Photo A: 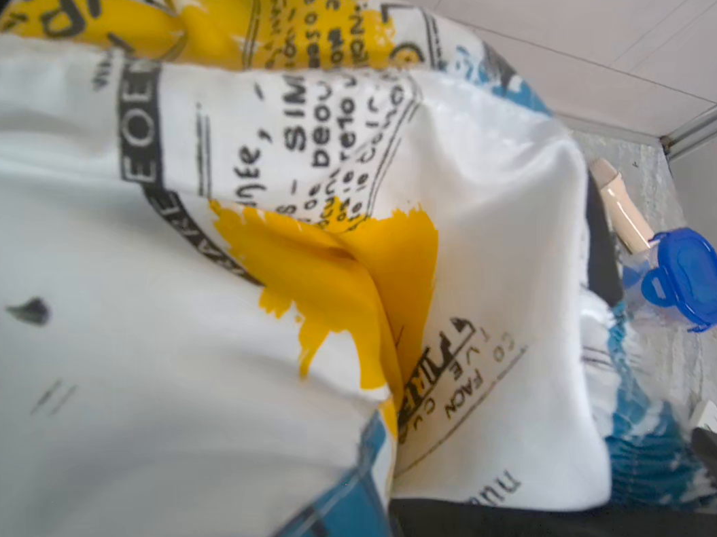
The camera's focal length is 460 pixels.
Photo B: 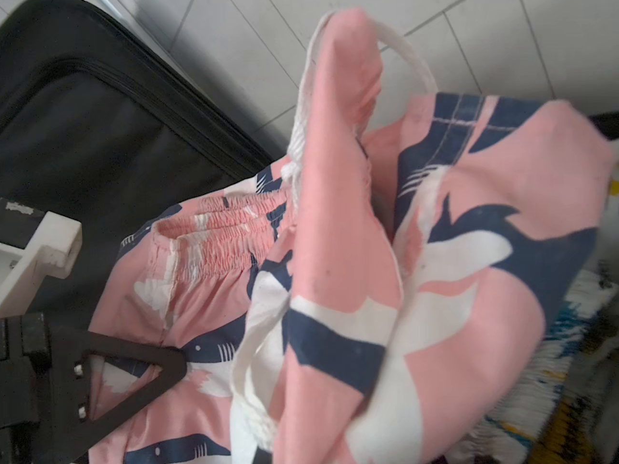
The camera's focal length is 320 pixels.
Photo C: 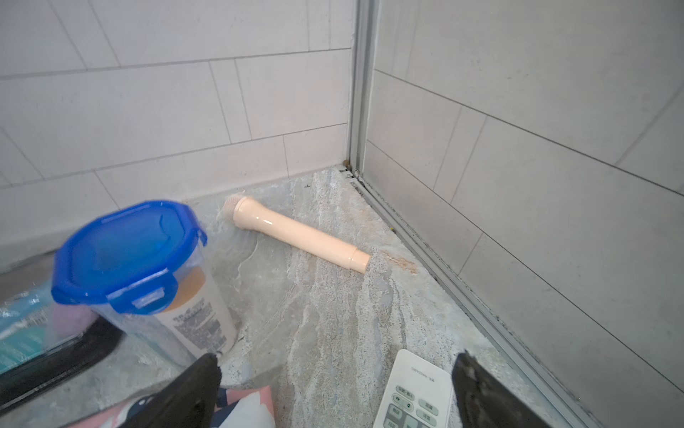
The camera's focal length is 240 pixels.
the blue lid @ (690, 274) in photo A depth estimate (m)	0.421
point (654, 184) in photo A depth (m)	0.684
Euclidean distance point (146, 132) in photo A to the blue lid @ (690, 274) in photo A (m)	0.485
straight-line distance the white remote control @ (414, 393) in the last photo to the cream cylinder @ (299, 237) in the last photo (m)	0.214
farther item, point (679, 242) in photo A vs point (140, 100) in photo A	point (679, 242) in photo A
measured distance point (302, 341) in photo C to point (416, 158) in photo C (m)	0.315
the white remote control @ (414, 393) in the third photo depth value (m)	0.220
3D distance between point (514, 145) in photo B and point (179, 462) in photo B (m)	0.222
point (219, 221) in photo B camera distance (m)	0.220
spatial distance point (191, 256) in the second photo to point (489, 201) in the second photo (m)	0.180
